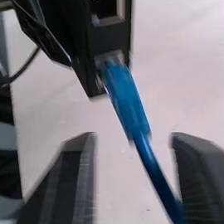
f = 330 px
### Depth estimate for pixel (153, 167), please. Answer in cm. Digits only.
8.6

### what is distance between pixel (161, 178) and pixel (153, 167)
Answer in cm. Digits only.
0.4

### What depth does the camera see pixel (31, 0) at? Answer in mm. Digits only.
127

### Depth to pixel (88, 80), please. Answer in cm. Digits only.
12.0

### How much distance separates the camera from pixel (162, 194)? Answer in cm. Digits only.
8.7

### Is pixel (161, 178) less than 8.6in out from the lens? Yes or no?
Yes

